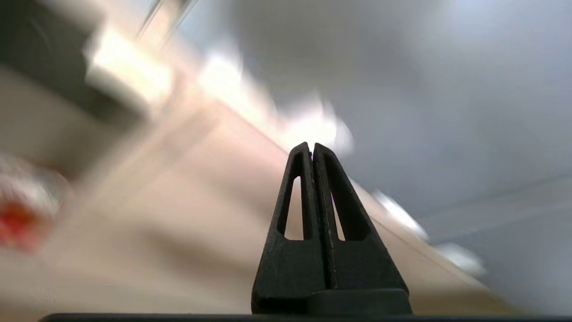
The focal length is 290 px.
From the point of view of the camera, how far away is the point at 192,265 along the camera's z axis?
30.29 inches

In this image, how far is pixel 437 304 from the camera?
3.102 ft

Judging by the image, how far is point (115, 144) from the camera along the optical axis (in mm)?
423

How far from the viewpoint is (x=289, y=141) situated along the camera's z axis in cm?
40.0

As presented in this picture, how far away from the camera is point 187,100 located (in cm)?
34.8

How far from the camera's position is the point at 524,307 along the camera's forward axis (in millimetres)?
756

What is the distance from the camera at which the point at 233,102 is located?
348mm
